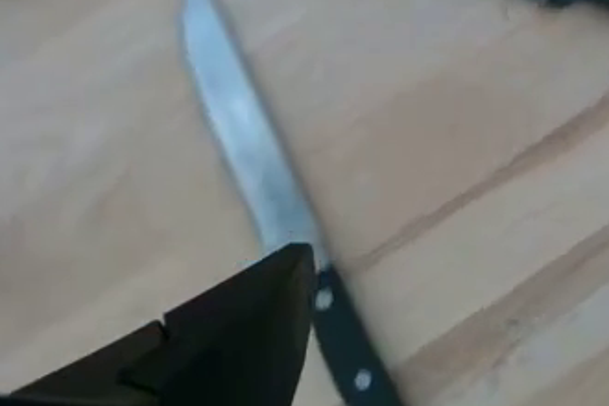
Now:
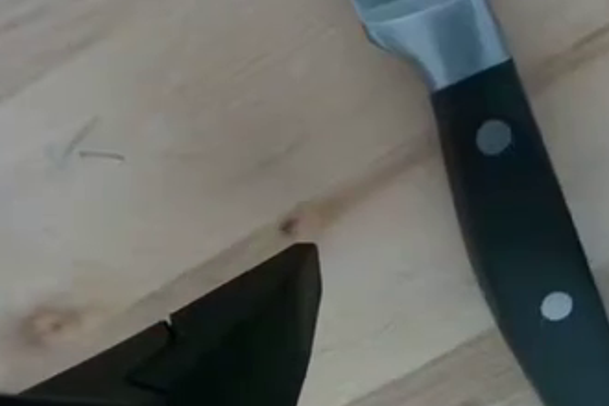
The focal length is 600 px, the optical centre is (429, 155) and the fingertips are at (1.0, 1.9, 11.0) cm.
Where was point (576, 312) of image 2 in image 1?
[374, 384]
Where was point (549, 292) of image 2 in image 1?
[358, 370]
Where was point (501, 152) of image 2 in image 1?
[327, 307]
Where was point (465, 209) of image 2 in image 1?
[317, 335]
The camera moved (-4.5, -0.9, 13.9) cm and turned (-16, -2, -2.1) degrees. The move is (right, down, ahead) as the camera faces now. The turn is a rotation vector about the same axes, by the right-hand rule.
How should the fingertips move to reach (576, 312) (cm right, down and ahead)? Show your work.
In image 1: (374, 384)
Lens distortion: small
Without the rotation = (374, 384) rotated by (16, 2, 2.1) degrees = (393, 204)
Parallax in x = 393 - 576 = -183 px
Pixels from centre = 393 - 429 = -36 px
Depth = (focal length · move right - pixels from centre · move ahead) / parallax = (600 · (-4.5) - (-36) · 13.9) / (-183) = (-2700 - (-500.4)) / (-183) = -2199.6 / (-183) = 12.0 cm
Right of the camera = (x - centre x) · depth / focal length = (576 - 429) · 12.0 / 600 = 2.9 cm
Down from the camera = (y - centre y) · depth / focal length = (312 - 155) · 12.0 / 600 = 3.1 cm
From the fingertips = (right, down, depth) - fingertips = (2.9, 3.1, 12.0) - (1.0, 1.9, 11.0) = (1.9, 1.2, 1.0) cm
Between the fingers? maybe
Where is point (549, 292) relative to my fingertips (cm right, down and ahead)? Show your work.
In image 1: (358, 370)
Lens distortion: small
Without the rotation = (358, 370) rotated by (16, 2, 2.1) degrees = (378, 191)
Parallax in x = 378 - 549 = -171 px
Pixels from centre = 378 - 429 = -51 px
Depth = (focal length · move right - pixels from centre · move ahead) / parallax = (600 · (-4.5) - (-51) · 13.9) / (-171) = (-2700 - (-708.9)) / (-171) = -1991.1 / (-171) = 11.6 cm
Right of the camera = (x - centre x) · depth / focal length = (549 - 429) · 11.6 / 600 = 2.3 cm
Down from the camera = (y - centre y) · depth / focal length = (292 - 155) · 11.6 / 600 = 2.6 cm
From the fingertips = (right, down, depth) - fingertips = (2.3, 2.6, 11.6) - (1.0, 1.9, 11.0) = (1.3, 0.7, 0.6) cm
Between the fingers? yes
